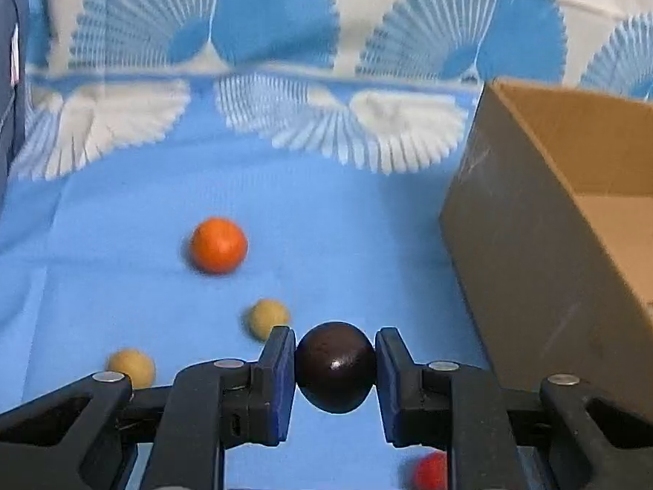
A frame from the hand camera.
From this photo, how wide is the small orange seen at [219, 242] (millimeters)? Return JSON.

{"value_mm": 39}

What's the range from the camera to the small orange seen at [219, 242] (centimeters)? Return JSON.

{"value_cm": 36.8}

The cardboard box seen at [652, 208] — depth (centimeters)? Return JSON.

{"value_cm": 48.3}

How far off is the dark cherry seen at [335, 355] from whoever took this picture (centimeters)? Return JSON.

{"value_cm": 13.6}

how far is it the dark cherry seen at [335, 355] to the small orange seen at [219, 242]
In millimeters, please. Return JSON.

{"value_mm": 246}

